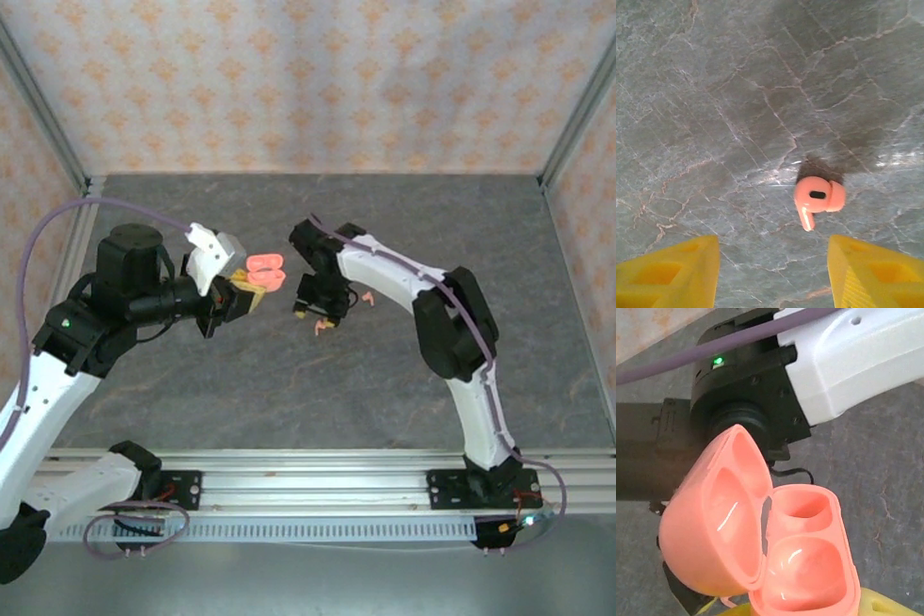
| depth at the spot at x=834, y=478 | 22.0 inches. |
| the spot at x=862, y=429/the open pink case @ x=801, y=576 farther from lens | The spot at x=862, y=429. |
| the spot at x=878, y=492 z distance from camera | 21.4 inches. |
| far object the spot at x=686, y=440 vs the spot at x=769, y=380 | The spot at x=686, y=440. |
| the spot at x=672, y=384 vs the spot at x=850, y=463 closest | The spot at x=850, y=463. |
| real distance the spot at x=862, y=429 to the open pink case @ x=801, y=576 | 23.0 inches. |
| Euclidean the spot at x=834, y=478–the spot at x=672, y=384 | 13.6 inches. |
| Distance (the spot at x=686, y=440, the spot at x=850, y=463) | 15.2 inches. |
